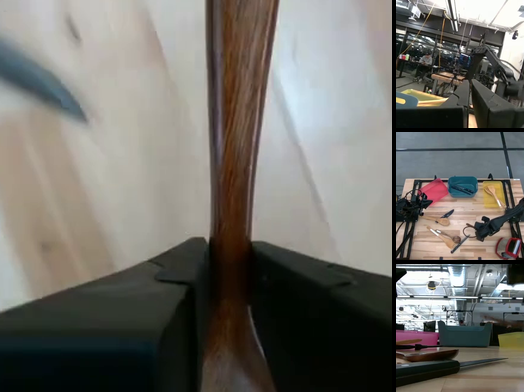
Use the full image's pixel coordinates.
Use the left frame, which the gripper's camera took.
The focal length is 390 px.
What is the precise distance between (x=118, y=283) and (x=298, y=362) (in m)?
0.038

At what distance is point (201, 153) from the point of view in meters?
0.166

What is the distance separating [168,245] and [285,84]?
3.40 inches

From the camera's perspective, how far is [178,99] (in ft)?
0.544

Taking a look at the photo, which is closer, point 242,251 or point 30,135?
point 242,251

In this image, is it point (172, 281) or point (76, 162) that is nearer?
point (172, 281)

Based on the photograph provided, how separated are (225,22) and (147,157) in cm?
8.4

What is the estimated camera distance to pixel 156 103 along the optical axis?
0.166m

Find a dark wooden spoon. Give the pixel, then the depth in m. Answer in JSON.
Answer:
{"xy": [238, 116], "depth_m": 0.096}

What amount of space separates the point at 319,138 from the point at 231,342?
9.9 centimetres

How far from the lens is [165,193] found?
167 mm

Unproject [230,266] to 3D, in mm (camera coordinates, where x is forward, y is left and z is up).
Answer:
(102, -9, -19)

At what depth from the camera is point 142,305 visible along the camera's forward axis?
4.9 cm

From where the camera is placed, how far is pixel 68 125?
166 millimetres

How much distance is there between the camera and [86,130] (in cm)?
16.6

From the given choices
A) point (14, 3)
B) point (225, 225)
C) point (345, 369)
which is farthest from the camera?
point (14, 3)

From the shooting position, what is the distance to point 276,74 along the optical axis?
0.166 metres

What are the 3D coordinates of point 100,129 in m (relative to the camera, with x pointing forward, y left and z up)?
(0.166, 0.041, 0.029)
